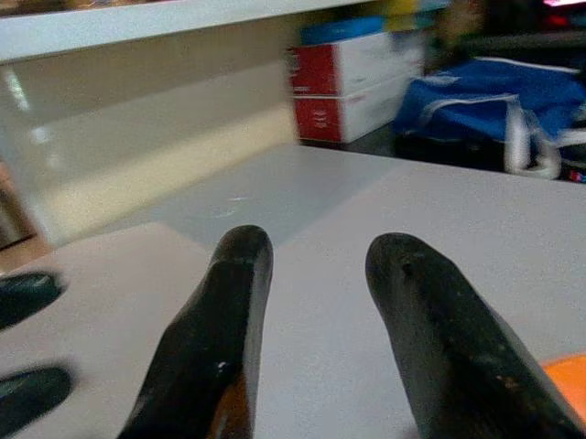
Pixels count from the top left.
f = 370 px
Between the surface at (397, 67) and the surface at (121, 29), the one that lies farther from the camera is the surface at (397, 67).
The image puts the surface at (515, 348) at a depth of 6.0 cm.
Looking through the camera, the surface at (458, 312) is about 6.4 cm away.
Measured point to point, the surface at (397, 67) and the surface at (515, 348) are 94.8 cm apart.
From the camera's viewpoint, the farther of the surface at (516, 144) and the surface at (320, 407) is the surface at (516, 144).
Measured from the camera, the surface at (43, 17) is 38.7 cm away.
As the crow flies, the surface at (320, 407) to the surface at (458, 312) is 25.0 cm.
